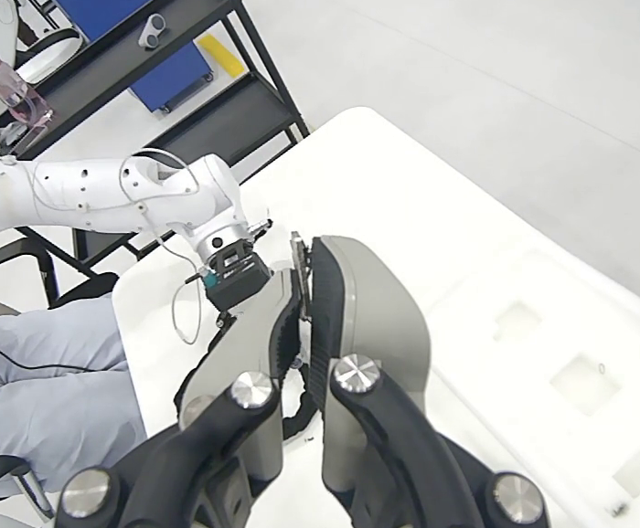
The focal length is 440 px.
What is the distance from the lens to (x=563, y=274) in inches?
19.03

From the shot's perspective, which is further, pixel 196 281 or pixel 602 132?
pixel 602 132

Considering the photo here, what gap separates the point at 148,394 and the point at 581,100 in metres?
1.510

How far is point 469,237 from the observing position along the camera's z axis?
593 millimetres

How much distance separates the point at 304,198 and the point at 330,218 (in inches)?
2.96

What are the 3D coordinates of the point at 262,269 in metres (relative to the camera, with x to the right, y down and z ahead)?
(-0.062, 0.007, 0.458)

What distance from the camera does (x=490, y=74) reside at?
159.5 centimetres

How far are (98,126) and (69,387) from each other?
6.825 ft

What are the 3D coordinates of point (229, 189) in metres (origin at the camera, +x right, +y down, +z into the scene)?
(-0.117, -0.094, 0.562)

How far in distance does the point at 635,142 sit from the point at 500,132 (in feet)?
1.278

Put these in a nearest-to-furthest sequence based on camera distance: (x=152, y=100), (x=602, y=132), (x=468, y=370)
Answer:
(x=468, y=370) → (x=602, y=132) → (x=152, y=100)

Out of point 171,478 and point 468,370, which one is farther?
point 468,370

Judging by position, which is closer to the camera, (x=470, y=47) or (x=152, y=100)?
(x=470, y=47)

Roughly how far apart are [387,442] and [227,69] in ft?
7.355

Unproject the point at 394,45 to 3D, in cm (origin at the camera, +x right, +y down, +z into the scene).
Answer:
(31.7, -94.8, 189.2)

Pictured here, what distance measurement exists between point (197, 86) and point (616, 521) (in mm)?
2282

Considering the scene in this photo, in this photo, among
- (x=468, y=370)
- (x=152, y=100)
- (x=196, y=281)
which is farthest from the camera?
(x=152, y=100)

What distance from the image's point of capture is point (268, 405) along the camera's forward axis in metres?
0.082

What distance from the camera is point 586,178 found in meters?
1.240

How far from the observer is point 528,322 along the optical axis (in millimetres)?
478

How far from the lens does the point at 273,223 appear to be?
2.453 feet

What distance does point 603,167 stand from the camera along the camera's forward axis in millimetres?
1240

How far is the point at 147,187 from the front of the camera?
52.5 cm
